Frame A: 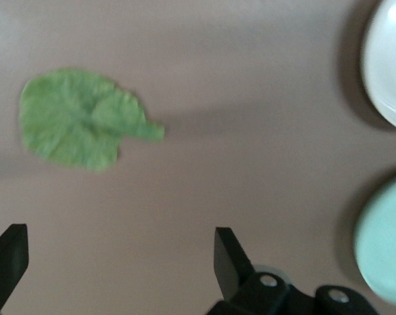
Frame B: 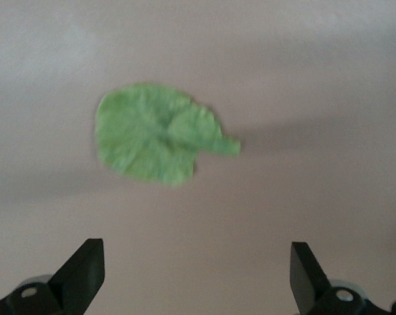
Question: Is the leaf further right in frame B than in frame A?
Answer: Yes.

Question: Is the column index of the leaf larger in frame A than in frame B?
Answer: No.

